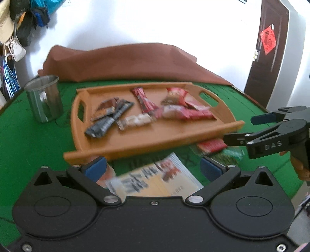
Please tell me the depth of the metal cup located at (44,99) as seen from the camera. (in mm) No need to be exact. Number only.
224
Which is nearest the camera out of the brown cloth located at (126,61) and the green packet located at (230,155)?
green packet
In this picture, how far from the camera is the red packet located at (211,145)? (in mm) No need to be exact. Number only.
255
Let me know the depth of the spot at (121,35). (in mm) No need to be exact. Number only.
827
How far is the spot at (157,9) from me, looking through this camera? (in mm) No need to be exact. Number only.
763
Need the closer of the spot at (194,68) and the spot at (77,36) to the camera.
spot at (194,68)
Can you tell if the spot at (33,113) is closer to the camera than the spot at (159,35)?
yep
